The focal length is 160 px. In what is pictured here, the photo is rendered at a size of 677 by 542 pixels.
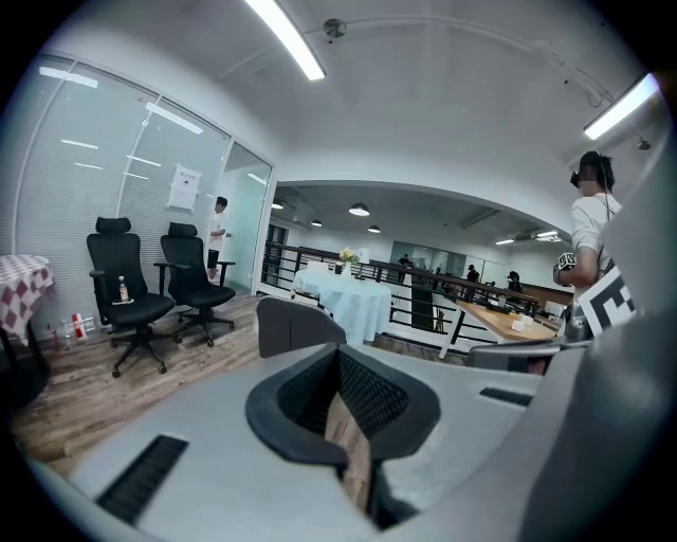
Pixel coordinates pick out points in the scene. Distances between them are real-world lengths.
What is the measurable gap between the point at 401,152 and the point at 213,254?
336.0 centimetres

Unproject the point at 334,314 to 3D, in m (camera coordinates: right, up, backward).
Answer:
(-0.019, -0.356, -1.203)

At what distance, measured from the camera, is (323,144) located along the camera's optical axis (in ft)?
7.70

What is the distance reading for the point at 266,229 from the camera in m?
2.65

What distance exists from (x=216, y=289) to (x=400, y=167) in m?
2.78

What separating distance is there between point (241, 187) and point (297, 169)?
1073mm

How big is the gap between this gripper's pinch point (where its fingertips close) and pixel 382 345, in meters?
2.03

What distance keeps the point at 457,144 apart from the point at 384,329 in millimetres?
2758

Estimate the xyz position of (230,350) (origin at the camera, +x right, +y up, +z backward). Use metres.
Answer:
(-0.983, -0.756, -1.214)

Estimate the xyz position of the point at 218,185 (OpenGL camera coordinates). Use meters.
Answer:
(-1.528, 1.071, -1.644)

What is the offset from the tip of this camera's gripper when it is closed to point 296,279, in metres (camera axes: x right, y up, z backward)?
(-0.377, -0.049, -1.317)

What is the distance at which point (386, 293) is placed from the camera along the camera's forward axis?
4.578ft

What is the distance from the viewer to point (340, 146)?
225.3 cm

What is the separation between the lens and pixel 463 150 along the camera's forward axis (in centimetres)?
164.2

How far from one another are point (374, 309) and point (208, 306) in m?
1.45

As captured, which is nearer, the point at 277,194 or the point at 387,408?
the point at 387,408

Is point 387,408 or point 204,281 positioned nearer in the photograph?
point 387,408

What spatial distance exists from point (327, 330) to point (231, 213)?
3139mm

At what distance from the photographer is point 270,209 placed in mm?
2621

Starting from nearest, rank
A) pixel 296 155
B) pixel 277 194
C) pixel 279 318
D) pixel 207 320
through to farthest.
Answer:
pixel 279 318
pixel 207 320
pixel 296 155
pixel 277 194

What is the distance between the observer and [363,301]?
121.0 centimetres

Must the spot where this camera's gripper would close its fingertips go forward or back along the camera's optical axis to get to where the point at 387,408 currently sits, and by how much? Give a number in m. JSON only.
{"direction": "back", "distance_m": 0.048}

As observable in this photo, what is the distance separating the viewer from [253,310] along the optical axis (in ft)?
6.91

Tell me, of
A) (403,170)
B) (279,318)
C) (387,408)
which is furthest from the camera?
(403,170)

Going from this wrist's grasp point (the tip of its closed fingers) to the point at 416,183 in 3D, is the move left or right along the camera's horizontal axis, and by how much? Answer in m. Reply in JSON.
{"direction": "right", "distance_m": 1.079}

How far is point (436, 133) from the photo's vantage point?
1.74 metres

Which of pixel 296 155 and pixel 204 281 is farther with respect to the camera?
pixel 296 155
